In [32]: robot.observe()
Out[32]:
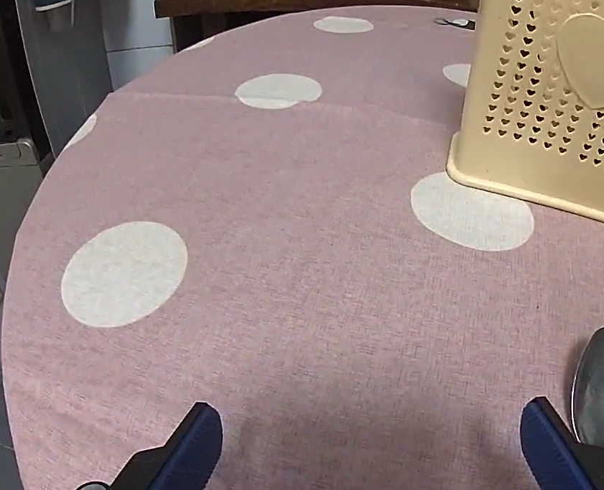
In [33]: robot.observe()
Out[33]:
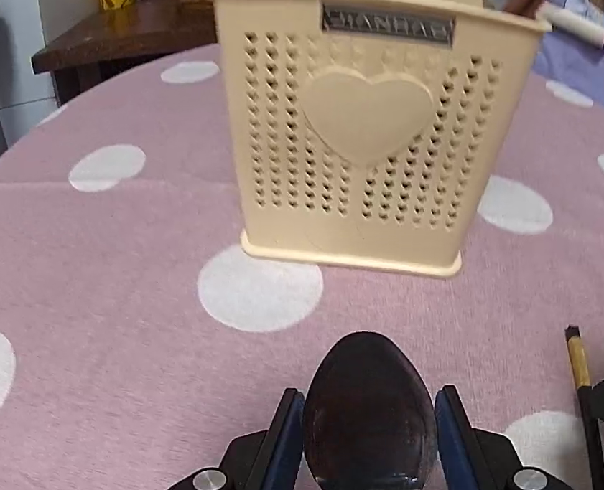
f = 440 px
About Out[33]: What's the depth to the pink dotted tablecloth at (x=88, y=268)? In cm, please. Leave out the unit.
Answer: 26
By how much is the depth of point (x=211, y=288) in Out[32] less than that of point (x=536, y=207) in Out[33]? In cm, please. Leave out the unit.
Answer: 11
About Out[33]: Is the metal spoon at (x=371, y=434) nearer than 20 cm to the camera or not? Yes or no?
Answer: Yes
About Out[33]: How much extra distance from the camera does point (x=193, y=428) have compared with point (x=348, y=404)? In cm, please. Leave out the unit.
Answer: 7
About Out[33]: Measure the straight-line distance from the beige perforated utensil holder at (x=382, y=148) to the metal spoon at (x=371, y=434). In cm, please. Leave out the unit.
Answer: 13
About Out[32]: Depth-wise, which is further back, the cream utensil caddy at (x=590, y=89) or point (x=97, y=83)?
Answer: point (x=97, y=83)
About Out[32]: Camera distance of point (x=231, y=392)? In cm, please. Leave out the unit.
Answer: 16
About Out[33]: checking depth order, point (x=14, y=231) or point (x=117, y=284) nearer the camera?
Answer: point (x=117, y=284)
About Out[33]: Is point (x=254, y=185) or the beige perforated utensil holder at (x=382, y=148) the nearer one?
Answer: beige perforated utensil holder at (x=382, y=148)
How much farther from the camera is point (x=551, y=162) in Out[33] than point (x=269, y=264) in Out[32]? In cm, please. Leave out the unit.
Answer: 15
